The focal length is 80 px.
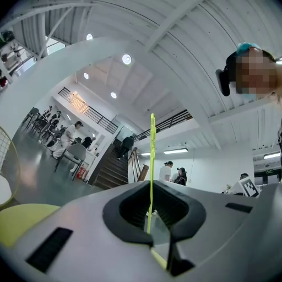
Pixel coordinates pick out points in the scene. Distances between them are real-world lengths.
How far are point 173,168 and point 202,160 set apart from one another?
129.2cm

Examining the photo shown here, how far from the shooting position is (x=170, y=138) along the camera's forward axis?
278.4 centimetres

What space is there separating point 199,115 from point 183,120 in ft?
4.302

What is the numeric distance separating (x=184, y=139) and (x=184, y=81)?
201.0 centimetres

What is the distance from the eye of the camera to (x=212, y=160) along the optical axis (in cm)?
206.1

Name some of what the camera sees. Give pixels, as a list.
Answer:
- thin yellow-green star stick (152, 164)

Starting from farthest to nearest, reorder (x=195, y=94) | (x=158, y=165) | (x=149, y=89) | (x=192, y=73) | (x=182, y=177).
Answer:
(x=149, y=89)
(x=158, y=165)
(x=182, y=177)
(x=195, y=94)
(x=192, y=73)

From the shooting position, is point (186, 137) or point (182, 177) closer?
point (182, 177)

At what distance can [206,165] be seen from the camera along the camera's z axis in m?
2.171

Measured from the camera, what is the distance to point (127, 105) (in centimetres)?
690.9

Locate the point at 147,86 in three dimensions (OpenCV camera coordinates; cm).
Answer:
(35.5, -366.9, 494.2)

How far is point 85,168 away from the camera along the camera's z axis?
2.066 m

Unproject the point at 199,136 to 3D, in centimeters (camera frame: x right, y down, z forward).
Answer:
(185.0, -15.1, 227.4)

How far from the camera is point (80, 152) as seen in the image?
5.173 ft

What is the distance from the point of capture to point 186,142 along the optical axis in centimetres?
283.3

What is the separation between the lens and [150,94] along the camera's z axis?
17.865 feet

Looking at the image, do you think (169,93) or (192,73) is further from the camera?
(169,93)

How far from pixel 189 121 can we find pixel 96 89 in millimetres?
7216
